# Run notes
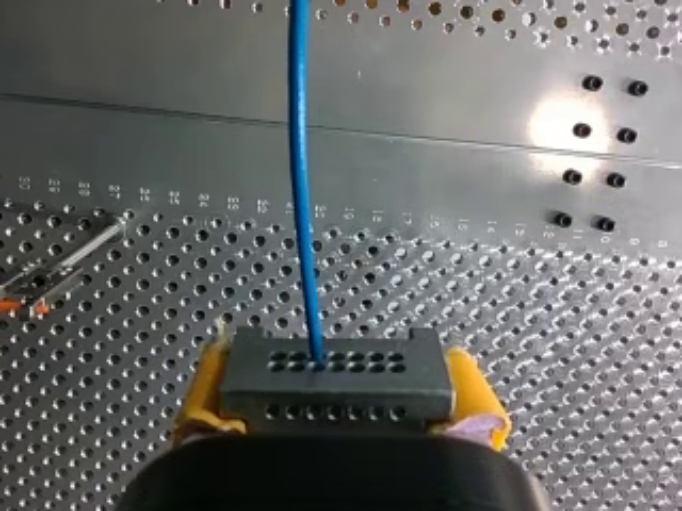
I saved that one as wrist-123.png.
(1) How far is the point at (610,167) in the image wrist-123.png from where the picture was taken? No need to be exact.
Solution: Roughly 440 mm
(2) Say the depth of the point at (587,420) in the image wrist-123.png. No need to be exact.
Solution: Roughly 493 mm
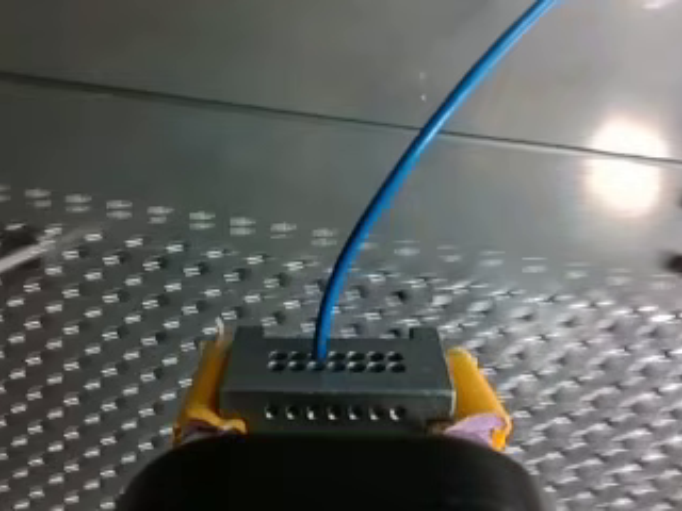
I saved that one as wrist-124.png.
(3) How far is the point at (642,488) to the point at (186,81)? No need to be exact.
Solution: Roughly 303 mm
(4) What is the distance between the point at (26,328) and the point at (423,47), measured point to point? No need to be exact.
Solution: Roughly 239 mm
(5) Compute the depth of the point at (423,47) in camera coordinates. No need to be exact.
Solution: Roughly 286 mm
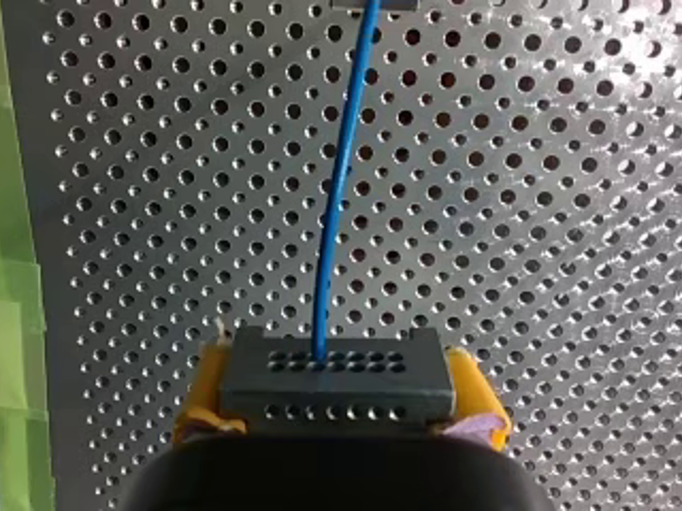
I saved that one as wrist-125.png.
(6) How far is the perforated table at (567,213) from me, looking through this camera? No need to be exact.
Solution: Roughly 361 mm
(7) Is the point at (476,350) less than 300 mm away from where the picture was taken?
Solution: No
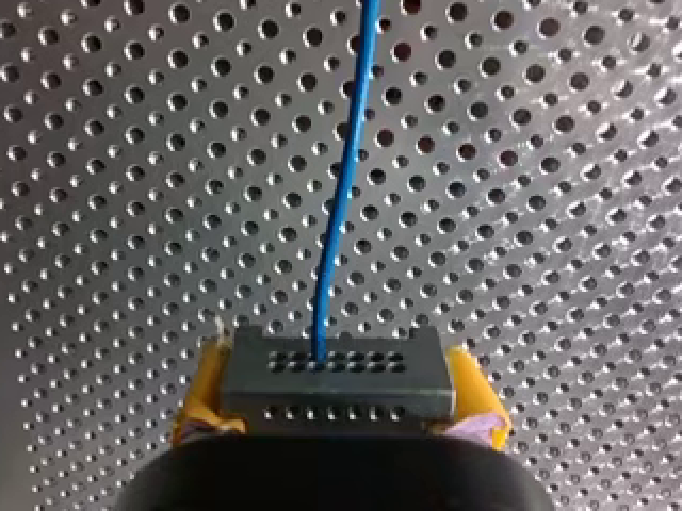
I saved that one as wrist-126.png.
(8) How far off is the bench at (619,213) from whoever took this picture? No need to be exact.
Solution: Roughly 327 mm
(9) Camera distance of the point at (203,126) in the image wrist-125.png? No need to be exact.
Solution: Roughly 355 mm
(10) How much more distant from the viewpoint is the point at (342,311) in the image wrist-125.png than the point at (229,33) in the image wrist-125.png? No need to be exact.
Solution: Roughly 54 mm
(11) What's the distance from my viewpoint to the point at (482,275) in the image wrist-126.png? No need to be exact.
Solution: Roughly 343 mm
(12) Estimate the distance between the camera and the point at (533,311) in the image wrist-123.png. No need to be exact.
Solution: Roughly 467 mm
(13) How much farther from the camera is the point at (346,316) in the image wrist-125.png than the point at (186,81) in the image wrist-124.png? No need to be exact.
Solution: 95 mm
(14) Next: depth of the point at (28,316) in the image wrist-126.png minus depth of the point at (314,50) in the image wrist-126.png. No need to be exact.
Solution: Roughly 82 mm
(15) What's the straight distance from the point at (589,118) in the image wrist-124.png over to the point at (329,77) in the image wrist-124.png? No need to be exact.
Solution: Roughly 117 mm
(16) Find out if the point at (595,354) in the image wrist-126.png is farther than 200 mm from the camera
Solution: Yes
